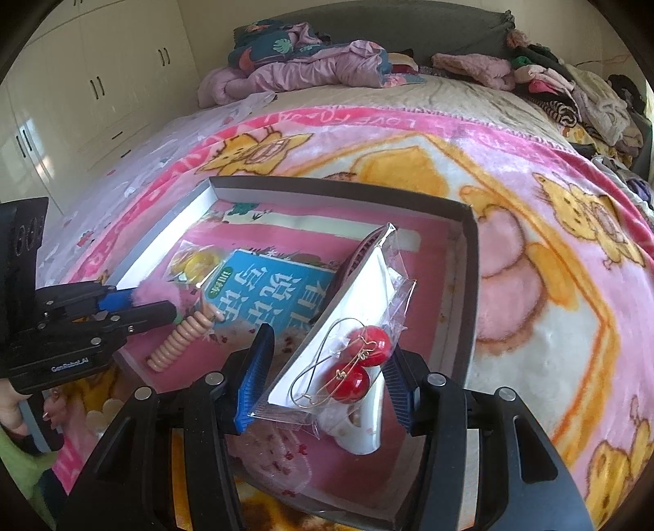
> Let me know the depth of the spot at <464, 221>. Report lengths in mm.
181 millimetres.
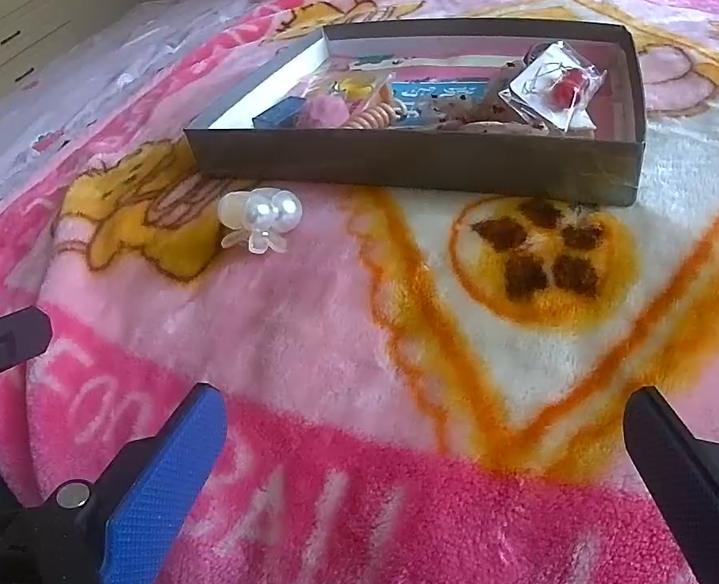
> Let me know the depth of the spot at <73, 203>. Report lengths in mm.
343 millimetres.
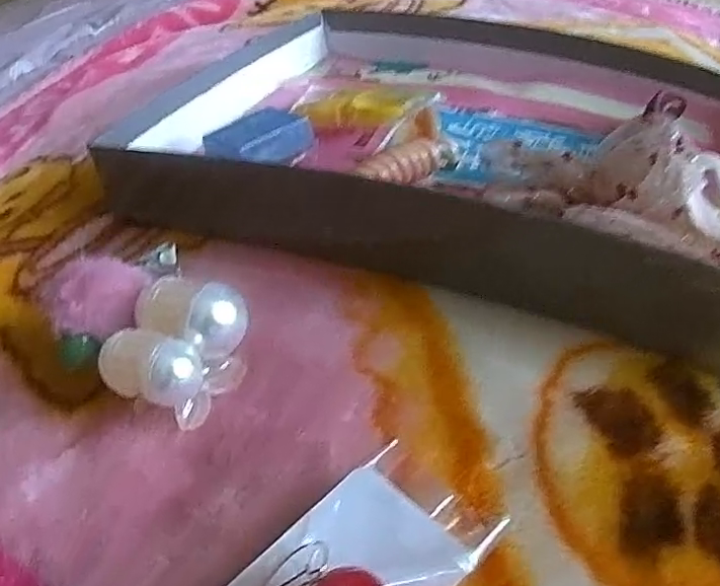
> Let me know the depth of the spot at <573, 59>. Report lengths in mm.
354 millimetres.
